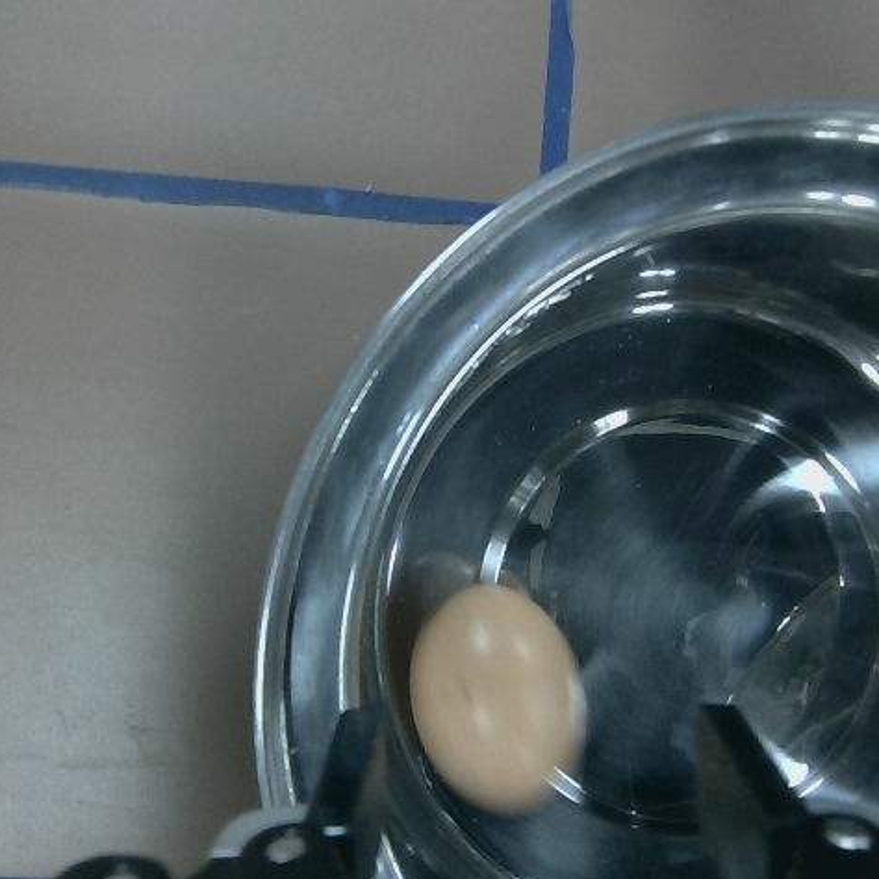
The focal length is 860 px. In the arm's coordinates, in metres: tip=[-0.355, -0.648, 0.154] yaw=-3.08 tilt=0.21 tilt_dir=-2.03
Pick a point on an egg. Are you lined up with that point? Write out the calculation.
Egg: at (516, 727)
Spot straight below the gripper: (483, 673)
Offset right in the image ≈ 0.010 m
Offset up in the image ≈ -0.016 m
Image right, in the arm's axes = (cos(yaw), sin(yaw)) = (cos(-3.08), sin(-3.08)) = (-0.998, -0.062)
Image up, in the arm's axes = (-sin(yaw), cos(yaw)) = (0.062, -0.998)
Move = offset right × image right + offset up × image up = 0.010 × (-0.998, -0.062) + (-0.016) × (0.062, -0.998) = (-0.011, 0.015) m
Target = tip + move = (-0.355, -0.648) + (-0.011, 0.015) = (-0.366, -0.633) m
Length of the move = √((-0.011)² + 0.015²) = 0.019 m
Lined up (within 0.02 m)? 0.019 < 0.02, so yes
